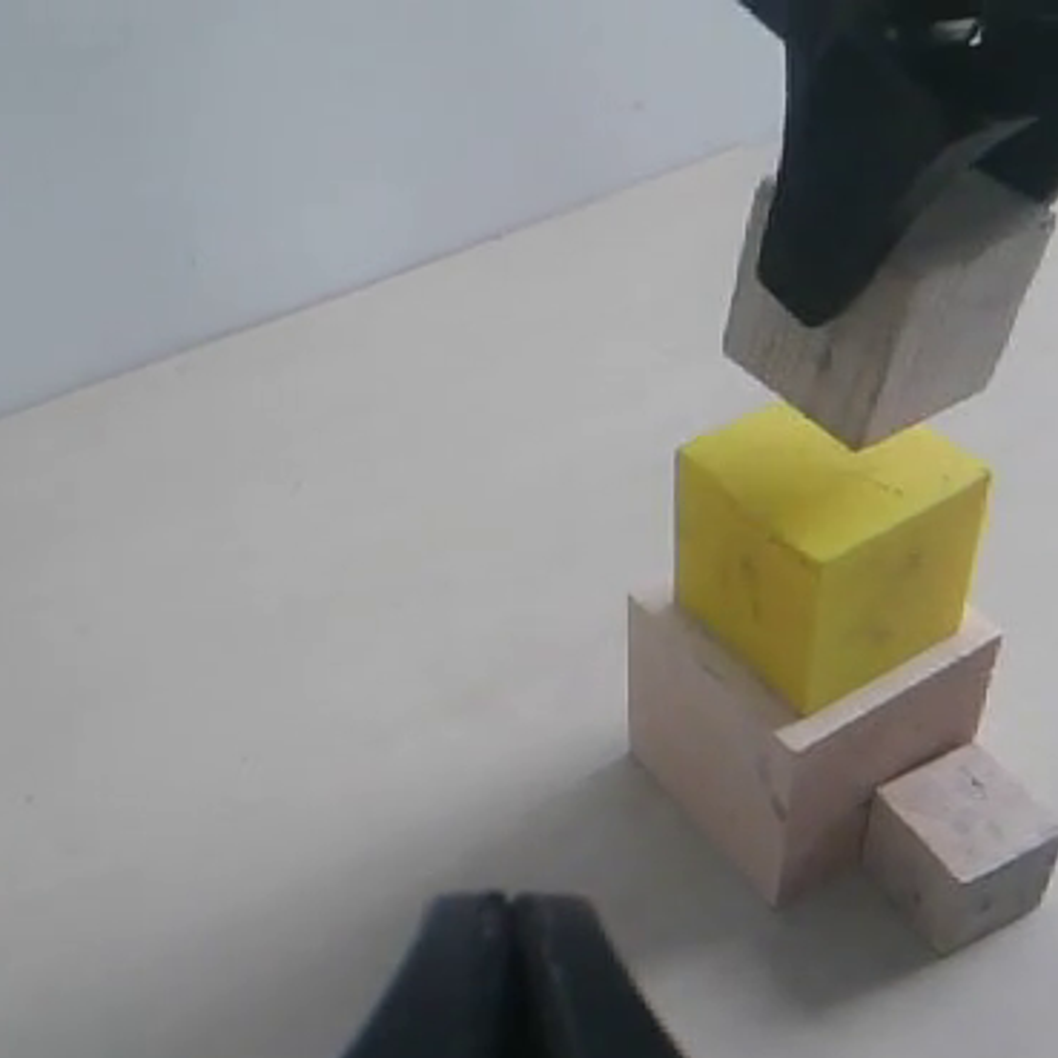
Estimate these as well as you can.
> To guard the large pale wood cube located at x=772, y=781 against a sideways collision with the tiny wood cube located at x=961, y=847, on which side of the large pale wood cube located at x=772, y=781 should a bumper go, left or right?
Right.
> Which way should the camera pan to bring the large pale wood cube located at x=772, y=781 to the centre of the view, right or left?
Right.
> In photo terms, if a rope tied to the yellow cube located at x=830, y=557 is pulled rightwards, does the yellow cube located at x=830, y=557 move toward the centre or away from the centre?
Away from the centre.
